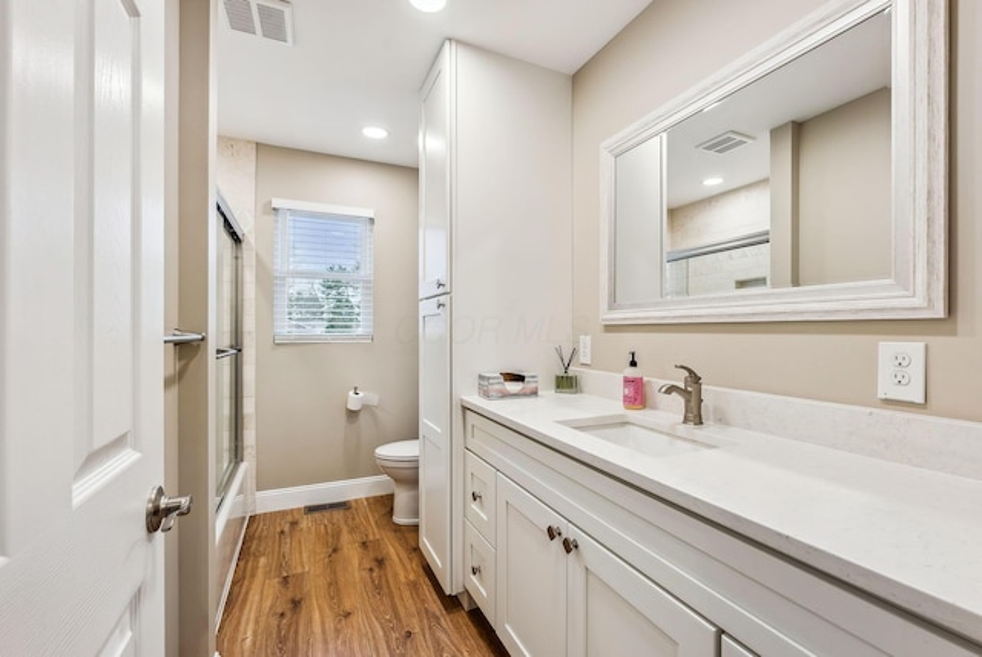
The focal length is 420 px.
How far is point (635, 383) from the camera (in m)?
1.546
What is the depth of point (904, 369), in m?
0.920
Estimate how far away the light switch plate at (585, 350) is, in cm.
193.3
